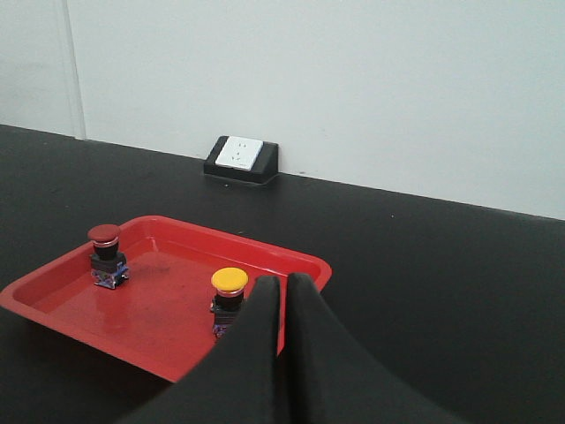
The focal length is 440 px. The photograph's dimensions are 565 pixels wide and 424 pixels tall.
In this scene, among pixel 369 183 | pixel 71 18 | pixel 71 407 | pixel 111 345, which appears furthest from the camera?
pixel 71 18

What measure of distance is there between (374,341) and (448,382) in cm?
8.4

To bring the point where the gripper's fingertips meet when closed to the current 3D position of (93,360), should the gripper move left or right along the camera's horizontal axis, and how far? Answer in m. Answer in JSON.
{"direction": "left", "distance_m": 0.193}

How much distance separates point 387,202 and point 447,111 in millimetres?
203

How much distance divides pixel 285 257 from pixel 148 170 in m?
0.52

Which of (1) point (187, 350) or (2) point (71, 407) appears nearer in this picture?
(2) point (71, 407)

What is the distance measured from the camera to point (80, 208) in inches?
31.25

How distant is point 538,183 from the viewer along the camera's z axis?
32.05 inches

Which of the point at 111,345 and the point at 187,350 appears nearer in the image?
the point at 111,345

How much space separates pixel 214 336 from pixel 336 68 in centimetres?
59.5

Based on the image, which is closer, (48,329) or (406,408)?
(406,408)

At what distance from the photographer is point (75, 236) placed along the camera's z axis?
27.41 inches

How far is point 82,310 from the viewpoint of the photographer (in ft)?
1.71

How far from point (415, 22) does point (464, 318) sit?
52.7cm

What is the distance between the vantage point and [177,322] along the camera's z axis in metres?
0.51

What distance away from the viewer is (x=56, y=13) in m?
1.07

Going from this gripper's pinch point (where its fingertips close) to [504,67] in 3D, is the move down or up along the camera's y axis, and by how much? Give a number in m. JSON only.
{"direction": "up", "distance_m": 0.258}

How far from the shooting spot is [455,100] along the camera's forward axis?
815 millimetres

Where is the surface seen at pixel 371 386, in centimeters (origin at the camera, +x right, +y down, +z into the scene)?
(1.4, 2.9, 6.9)

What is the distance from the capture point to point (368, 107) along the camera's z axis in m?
0.88

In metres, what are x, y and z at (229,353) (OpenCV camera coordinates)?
(-0.009, 0.028, 0.079)

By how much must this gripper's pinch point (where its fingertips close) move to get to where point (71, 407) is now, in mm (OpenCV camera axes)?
(-191, 160, 281)

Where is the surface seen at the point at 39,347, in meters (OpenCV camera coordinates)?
(-0.257, 0.158, 0.470)

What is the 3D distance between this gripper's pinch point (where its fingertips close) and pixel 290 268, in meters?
0.48

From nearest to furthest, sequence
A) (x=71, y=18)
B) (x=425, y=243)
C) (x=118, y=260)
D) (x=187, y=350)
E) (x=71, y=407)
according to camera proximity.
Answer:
(x=71, y=407) → (x=187, y=350) → (x=118, y=260) → (x=425, y=243) → (x=71, y=18)

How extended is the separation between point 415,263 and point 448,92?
1.153ft

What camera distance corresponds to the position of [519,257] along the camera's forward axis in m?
0.69
